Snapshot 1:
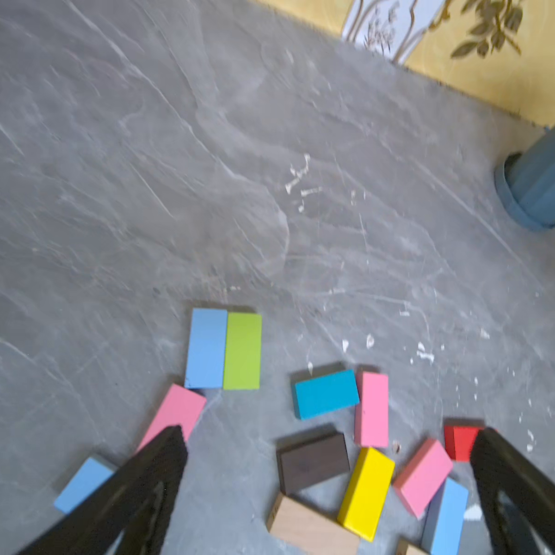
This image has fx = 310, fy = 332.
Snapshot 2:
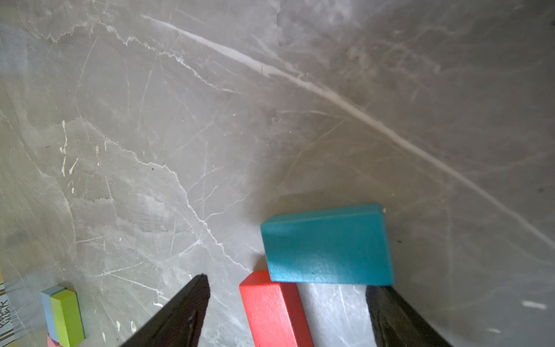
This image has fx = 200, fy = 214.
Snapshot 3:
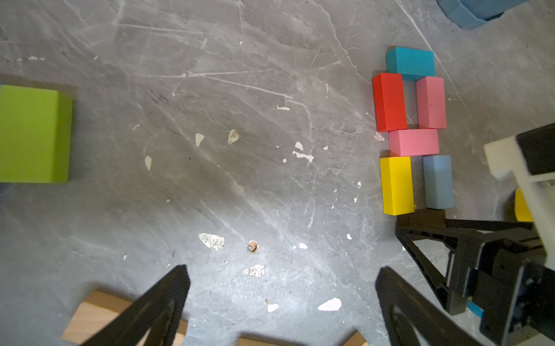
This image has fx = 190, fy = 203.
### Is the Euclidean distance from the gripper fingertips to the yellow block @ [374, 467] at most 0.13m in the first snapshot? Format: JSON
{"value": false}

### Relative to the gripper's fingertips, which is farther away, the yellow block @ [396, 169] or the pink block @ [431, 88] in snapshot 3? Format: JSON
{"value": "pink block"}

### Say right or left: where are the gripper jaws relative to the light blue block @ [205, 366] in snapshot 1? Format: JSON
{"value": "right"}

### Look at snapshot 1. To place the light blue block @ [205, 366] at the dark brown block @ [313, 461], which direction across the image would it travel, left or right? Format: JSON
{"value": "right"}

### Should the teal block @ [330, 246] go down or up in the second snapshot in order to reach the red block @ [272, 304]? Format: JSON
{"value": "down"}

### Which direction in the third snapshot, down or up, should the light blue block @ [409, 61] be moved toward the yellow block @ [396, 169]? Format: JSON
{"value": "down"}

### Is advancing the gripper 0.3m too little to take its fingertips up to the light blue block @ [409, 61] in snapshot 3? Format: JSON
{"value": false}

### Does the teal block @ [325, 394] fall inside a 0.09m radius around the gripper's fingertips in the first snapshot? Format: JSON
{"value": false}

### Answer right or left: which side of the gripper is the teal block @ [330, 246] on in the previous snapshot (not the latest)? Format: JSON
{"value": "right"}

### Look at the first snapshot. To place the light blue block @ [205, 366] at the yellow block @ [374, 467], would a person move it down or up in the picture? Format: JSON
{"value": "down"}

